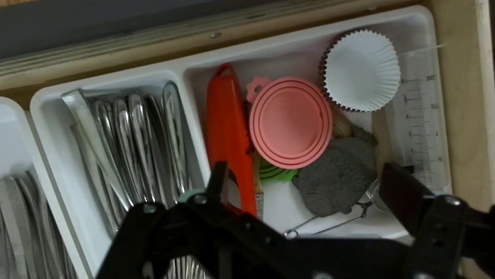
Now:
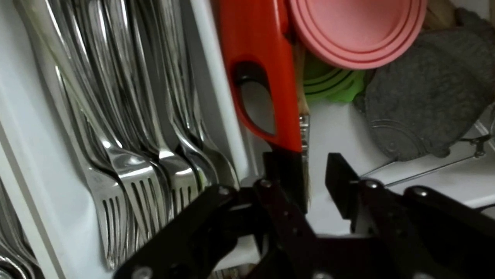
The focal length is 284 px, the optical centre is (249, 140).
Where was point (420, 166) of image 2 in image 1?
[334, 220]
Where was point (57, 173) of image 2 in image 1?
[99, 237]
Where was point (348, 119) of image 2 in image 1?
[288, 191]
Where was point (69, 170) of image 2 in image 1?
[105, 234]
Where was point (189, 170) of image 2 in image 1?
hidden
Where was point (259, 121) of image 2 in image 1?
[232, 201]
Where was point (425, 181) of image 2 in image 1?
[336, 230]
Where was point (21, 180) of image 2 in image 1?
[78, 246]
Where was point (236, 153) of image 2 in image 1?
hidden
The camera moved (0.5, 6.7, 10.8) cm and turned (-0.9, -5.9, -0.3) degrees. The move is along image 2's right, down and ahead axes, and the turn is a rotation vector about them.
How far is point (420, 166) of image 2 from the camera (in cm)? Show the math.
Match in image 1: (334, 220)
Lens distortion: small
With the camera's turn undone = (334, 220) rotated by (0.9, 5.9, 0.3) degrees = (366, 219)
Disparity in x = 366 - 420 = -54 px
Pixels from centre = 366 - 249 = 117 px
Depth = (focal length · move right - pixels from centre · move ahead) / disparity = (284 · 0.5 - 117 · 10.8) / (-54) = (142 - 1263.6) / (-54) = -1121.6 / (-54) = 20.8 cm
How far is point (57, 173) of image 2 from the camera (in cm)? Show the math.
Match in image 1: (99, 237)
Lens distortion: small
With the camera's turn undone = (99, 237) rotated by (0.9, 5.9, 0.3) degrees = (135, 227)
Disparity in x = 135 - 57 = 78 px
Pixels from centre = 135 - 249 = -114 px
Depth = (focal length · move right - pixels from centre · move ahead) / disparity = (284 · 0.5 - (-114) · 10.8) / 78 = (142 - (-1231.2)) / 78 = 1373.2 / 78 = 17.6 cm
